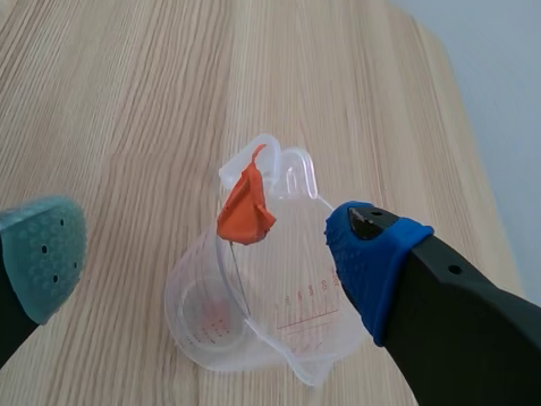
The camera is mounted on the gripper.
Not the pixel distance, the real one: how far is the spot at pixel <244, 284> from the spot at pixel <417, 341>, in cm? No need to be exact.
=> 21 cm.
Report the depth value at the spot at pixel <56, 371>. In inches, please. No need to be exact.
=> 8 in.
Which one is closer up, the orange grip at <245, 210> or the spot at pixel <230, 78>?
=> The orange grip at <245, 210>.
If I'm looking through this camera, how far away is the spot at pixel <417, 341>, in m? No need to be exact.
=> 0.10 m.
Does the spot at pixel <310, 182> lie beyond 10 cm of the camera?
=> Yes.
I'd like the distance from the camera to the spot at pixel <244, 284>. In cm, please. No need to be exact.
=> 30 cm.
